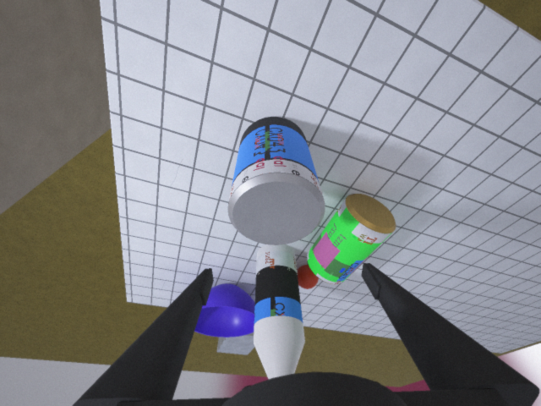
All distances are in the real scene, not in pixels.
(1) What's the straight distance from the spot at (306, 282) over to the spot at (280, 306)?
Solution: 0.099 m
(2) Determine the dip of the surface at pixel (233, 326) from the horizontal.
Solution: 71°
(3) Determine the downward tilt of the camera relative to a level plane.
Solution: 49°
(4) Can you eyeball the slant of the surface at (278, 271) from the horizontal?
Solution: 90°
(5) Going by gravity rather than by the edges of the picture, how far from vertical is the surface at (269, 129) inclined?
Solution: 0°
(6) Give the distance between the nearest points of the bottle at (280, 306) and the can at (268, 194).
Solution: 0.128 m
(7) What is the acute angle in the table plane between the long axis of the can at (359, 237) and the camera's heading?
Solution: 19°
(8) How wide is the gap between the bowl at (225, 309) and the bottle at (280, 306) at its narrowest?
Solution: 0.050 m
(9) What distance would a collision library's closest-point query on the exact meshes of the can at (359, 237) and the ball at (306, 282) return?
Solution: 0.037 m
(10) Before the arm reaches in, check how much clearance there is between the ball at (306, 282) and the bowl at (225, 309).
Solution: 0.087 m
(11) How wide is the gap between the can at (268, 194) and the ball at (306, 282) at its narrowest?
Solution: 0.184 m
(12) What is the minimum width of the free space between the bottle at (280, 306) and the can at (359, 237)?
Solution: 0.022 m
